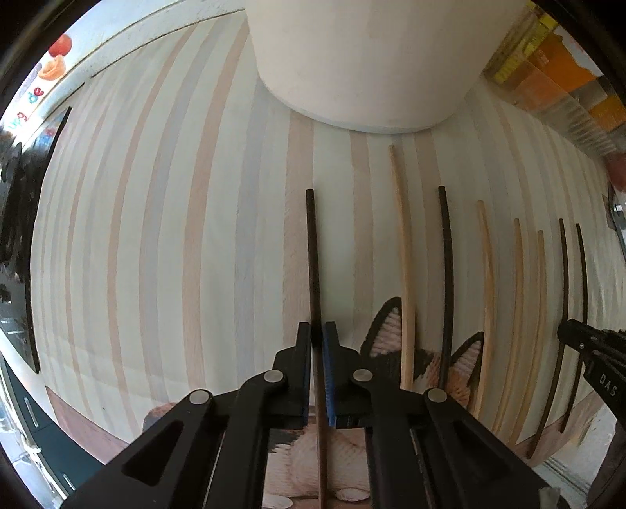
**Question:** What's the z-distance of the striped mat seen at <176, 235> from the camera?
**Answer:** approx. 13.3 centimetres

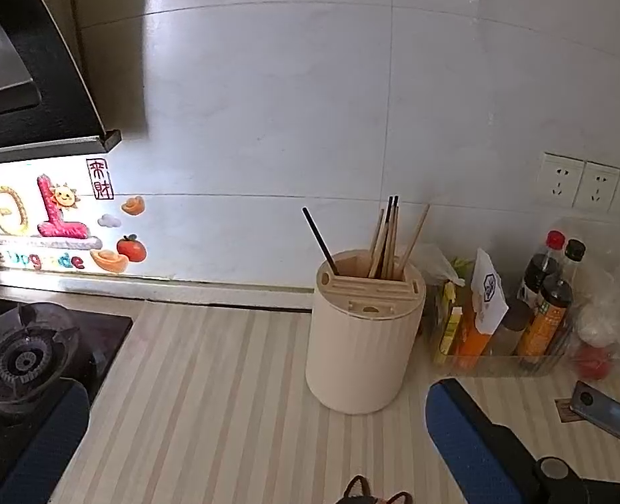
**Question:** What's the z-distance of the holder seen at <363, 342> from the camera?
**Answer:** approx. 46.0 centimetres

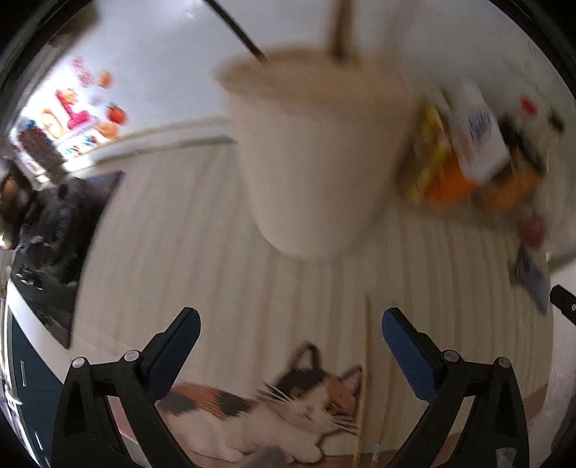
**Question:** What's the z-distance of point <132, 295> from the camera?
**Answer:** approx. 25.1 centimetres

